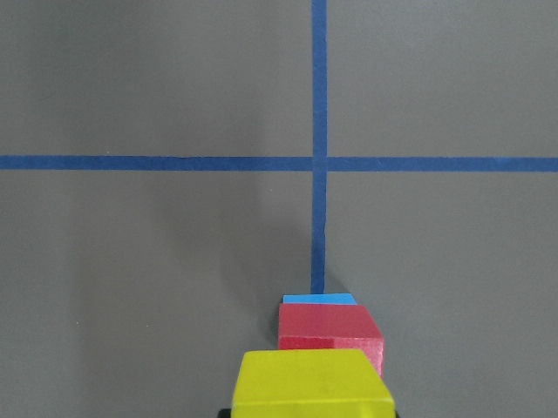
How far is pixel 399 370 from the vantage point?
295 millimetres

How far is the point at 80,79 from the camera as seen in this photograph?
0.908 feet

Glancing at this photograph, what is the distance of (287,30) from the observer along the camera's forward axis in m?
0.272

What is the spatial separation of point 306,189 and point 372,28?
0.383ft

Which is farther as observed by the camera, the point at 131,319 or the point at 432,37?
the point at 131,319

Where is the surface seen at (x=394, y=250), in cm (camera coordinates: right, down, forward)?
(8.2, 2.8, 28.6)

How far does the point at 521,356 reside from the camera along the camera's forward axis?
293 millimetres

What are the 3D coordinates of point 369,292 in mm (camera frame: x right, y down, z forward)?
(64, 58, 289)

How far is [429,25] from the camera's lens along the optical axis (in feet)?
0.890

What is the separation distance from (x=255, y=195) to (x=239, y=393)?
0.164 meters

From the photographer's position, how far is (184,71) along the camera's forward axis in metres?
0.276

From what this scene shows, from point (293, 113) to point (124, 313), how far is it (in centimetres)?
18.7

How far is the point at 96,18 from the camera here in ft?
0.894

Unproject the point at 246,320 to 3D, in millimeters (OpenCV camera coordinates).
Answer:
(-24, 80, 292)

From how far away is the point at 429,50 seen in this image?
273 millimetres

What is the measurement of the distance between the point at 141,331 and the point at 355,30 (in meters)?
0.259

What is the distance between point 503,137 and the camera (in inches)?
10.94

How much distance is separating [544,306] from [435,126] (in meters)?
0.152

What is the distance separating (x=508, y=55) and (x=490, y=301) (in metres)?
0.171
